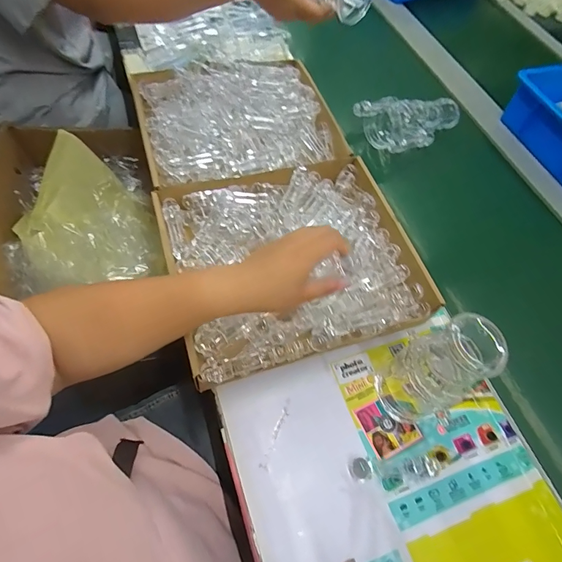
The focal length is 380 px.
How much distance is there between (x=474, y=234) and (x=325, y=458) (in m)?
0.742

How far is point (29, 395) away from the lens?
30.0 cm

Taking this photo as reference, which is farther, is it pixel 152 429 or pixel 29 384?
pixel 152 429

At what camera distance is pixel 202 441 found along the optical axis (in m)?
0.514

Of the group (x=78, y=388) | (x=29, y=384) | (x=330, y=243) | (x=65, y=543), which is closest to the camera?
(x=65, y=543)

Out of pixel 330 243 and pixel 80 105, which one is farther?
pixel 80 105

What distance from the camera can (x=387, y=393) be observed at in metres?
0.460

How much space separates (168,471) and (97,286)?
241mm

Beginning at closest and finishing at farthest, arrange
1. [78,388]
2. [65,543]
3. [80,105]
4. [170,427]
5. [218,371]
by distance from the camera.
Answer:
[65,543], [218,371], [170,427], [78,388], [80,105]

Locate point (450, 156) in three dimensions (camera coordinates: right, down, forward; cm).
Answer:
(38.1, -27.9, 84.4)

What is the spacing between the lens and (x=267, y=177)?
558 mm

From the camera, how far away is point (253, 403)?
1.447ft

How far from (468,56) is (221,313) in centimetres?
146.0

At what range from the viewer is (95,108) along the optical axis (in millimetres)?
834

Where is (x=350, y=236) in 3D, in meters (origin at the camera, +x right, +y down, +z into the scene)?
(0.096, -0.062, 0.518)

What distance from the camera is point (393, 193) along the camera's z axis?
37.05 inches

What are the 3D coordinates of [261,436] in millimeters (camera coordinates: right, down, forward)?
(-22, 175, 423)

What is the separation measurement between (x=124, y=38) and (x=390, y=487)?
0.910 m

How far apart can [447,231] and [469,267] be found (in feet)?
0.360

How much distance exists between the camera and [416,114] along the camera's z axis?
0.673m

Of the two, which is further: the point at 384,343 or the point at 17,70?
the point at 17,70

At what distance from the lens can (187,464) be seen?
47.5 centimetres

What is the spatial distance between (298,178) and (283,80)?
0.198 meters
